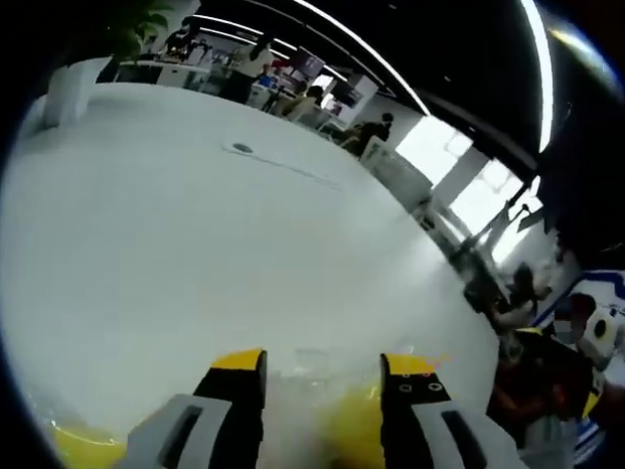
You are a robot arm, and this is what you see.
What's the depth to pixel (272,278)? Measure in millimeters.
Its depth is about 184 mm.
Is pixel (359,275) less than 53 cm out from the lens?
yes
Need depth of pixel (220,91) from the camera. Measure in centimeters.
It's 201.0 cm away.
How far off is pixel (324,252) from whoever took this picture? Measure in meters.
0.260 m from the camera.
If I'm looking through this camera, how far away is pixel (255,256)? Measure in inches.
Its depth is about 7.6 in.
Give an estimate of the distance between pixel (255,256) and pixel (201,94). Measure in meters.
Best guess: 0.815 m.
